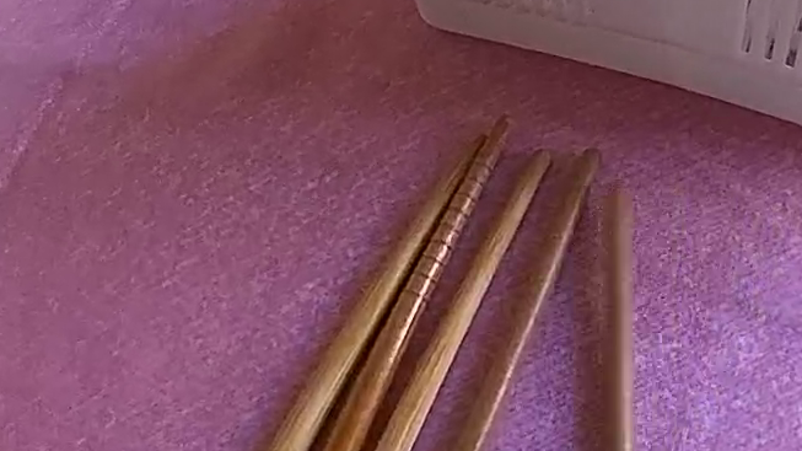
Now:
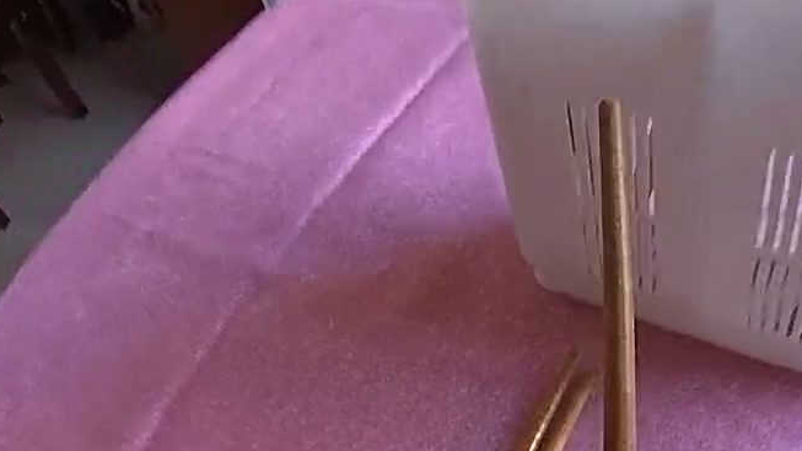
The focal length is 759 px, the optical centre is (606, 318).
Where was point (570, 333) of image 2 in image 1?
[466, 88]
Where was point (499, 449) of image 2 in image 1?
[360, 269]
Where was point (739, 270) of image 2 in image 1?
out of view
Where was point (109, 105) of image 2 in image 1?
out of view
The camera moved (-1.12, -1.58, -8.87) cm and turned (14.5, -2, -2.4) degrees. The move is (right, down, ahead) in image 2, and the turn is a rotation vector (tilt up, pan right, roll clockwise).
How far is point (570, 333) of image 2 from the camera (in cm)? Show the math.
Match in image 1: (466, 88)
Lens distortion: too large to triangulate
Estimated depth ~ 26.1 cm
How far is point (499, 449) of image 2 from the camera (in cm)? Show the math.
Match in image 1: (360, 269)
Lens distortion: too large to triangulate
Estimated depth ~ 23.7 cm
